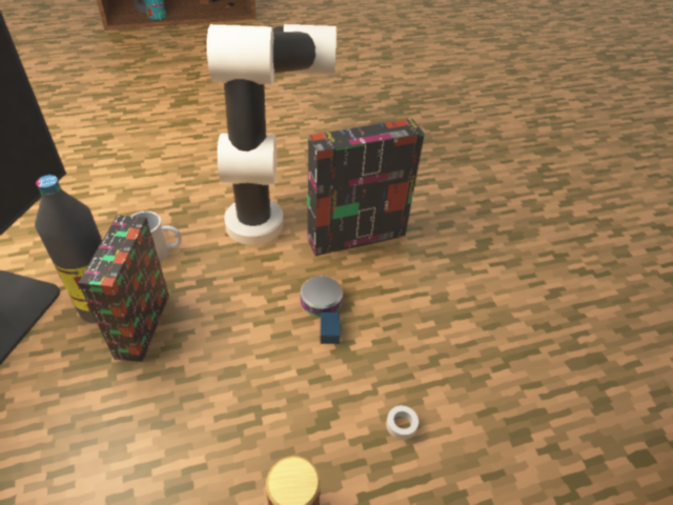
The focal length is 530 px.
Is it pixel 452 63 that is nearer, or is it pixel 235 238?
pixel 235 238

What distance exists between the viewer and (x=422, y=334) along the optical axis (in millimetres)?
1028

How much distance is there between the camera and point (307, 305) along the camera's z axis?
3.382ft

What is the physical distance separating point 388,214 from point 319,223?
6.29 inches

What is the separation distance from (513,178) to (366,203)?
1.668 ft

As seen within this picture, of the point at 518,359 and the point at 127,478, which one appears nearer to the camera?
the point at 127,478

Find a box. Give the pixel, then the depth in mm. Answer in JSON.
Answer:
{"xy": [361, 184], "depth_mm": 1056}

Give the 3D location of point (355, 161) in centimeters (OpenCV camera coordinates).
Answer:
(3.7, -17.4, 100.9)

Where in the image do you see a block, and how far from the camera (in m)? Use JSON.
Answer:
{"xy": [329, 328], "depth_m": 0.993}

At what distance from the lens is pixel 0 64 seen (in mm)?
894

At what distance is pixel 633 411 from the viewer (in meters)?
0.93

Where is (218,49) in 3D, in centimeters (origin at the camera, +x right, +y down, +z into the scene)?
(-20.7, -35.5, 92.3)

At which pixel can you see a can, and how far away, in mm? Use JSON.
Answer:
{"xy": [321, 296], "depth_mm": 1038}

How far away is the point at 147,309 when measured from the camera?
0.96 meters

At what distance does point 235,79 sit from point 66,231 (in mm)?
393

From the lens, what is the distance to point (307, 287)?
1.05 m

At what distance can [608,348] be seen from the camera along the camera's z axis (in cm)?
102.2

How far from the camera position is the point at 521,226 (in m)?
1.26

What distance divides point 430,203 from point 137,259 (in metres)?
0.72

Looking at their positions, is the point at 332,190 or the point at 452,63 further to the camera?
the point at 452,63
